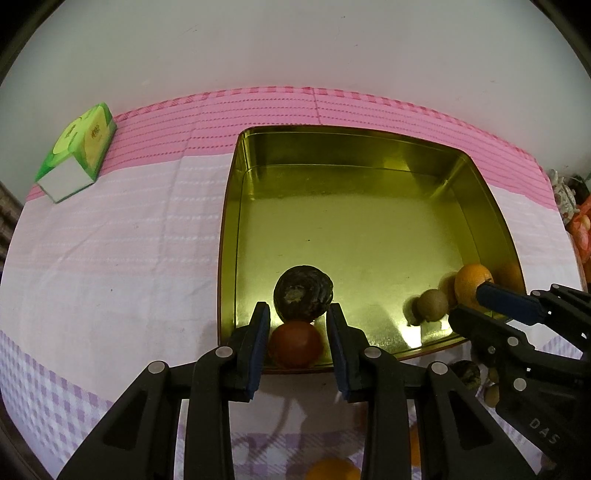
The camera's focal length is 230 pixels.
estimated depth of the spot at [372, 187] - 20.7 cm
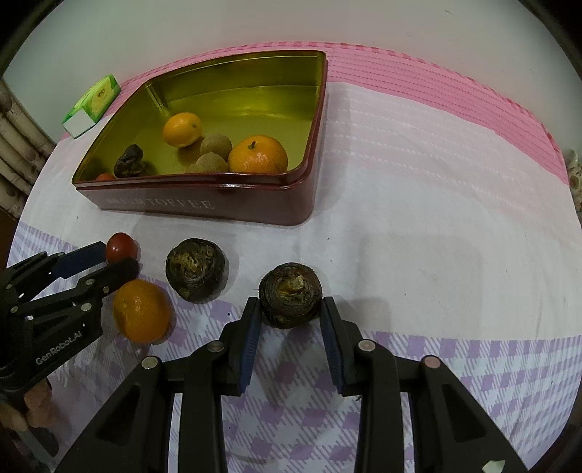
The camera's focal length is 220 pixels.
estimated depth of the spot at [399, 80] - 20.6 cm
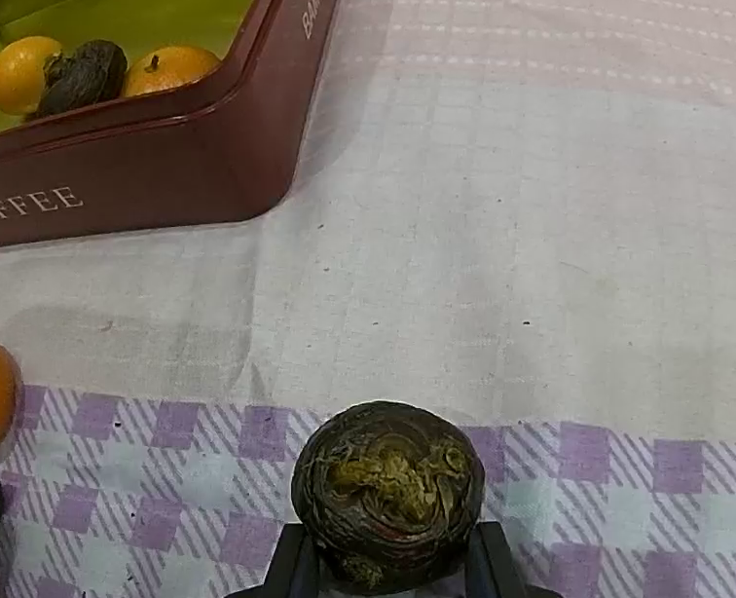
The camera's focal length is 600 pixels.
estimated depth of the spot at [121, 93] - 16.6 cm
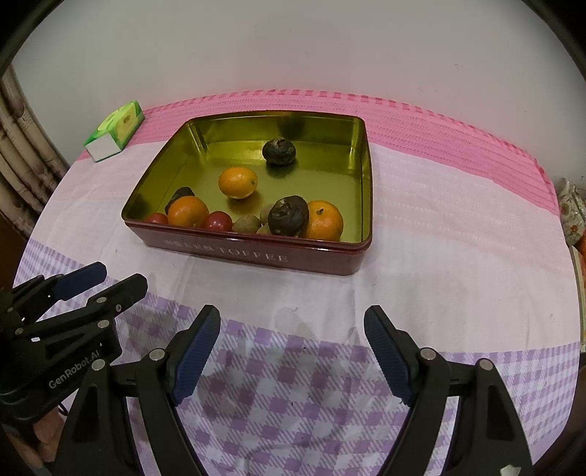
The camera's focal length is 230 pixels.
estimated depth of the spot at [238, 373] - 15.6 cm
